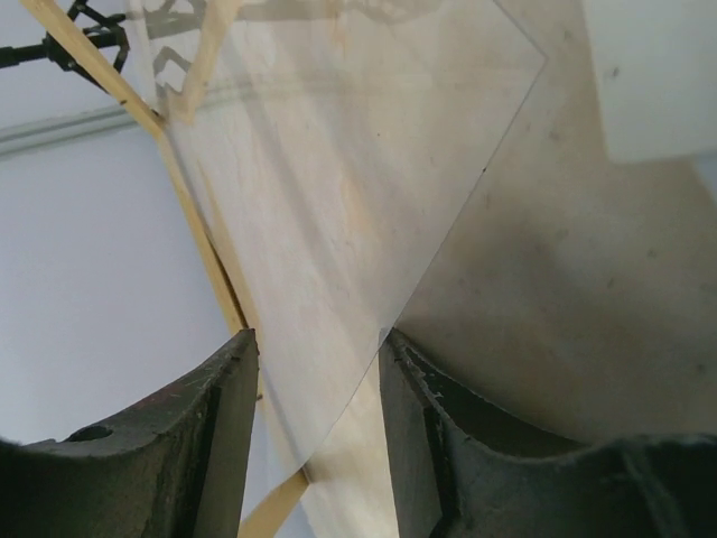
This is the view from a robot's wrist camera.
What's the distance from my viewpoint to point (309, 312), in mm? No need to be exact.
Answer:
234
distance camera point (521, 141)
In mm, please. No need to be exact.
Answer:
74
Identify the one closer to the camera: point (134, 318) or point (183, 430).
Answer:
point (183, 430)
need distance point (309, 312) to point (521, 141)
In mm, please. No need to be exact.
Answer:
171
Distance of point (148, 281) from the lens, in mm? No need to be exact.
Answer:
719
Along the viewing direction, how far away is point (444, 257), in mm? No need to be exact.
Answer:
105
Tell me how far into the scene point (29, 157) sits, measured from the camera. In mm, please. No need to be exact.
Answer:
746
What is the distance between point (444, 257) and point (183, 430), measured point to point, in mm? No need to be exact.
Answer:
62
